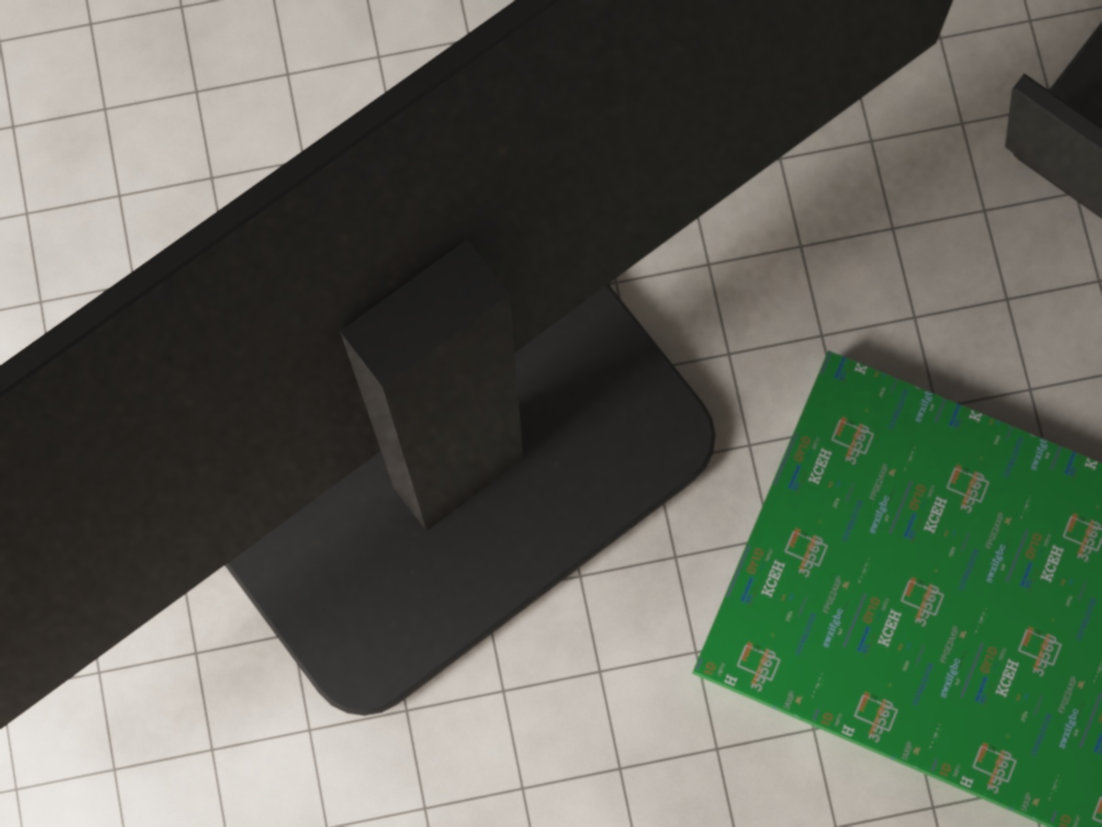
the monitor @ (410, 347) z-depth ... 83.1 cm
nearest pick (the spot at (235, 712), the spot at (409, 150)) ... The spot at (409, 150)
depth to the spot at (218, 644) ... 108.9 cm
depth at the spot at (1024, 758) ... 106.3 cm
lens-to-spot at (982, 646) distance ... 107.5 cm
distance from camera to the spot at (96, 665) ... 108.7 cm
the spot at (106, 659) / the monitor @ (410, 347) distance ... 32.8 cm
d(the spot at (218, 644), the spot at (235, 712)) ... 3.2 cm
